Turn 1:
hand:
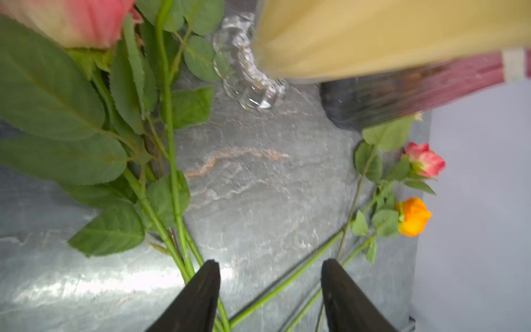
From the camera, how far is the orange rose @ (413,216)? roughly 371 mm
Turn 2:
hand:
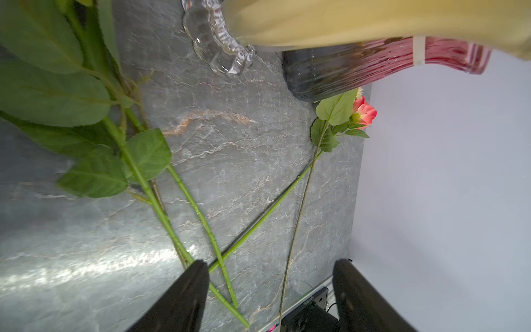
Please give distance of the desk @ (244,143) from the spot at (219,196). roughly 70 mm
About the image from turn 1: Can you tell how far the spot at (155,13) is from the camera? roughly 132 mm
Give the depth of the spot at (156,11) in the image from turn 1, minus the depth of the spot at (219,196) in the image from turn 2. -94 mm
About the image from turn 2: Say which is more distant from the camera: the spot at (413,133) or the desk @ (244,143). the spot at (413,133)
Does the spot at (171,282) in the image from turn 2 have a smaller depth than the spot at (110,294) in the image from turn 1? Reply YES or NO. NO
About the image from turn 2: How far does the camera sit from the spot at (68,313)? roughly 138 mm
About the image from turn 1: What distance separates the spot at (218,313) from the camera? roughly 185 mm
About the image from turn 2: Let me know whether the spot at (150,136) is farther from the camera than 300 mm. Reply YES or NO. NO
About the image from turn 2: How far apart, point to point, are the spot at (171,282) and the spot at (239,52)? roughly 239 mm
